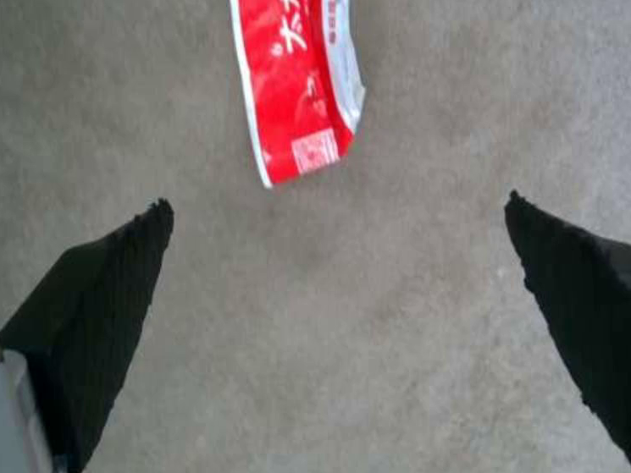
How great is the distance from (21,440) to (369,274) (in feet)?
1.230

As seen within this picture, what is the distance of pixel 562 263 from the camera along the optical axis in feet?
0.329

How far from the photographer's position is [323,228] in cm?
40.6

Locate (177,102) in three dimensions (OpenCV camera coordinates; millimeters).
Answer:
(-121, -88, 357)

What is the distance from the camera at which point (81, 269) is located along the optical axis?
9.1 cm

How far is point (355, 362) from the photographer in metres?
0.450

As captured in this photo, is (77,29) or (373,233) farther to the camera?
(373,233)

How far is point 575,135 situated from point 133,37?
1.406 feet

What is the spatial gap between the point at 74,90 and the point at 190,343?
203 millimetres

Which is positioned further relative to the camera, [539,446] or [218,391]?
[539,446]

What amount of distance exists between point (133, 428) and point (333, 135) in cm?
30.6

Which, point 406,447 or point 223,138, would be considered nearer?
point 223,138

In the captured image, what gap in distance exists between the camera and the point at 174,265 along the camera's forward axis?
1.285ft

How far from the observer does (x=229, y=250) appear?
1.301ft

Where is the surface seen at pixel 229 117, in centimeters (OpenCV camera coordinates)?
(-7.7, -8.0, 36.7)

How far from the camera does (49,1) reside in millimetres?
322

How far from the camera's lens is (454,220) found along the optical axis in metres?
0.426
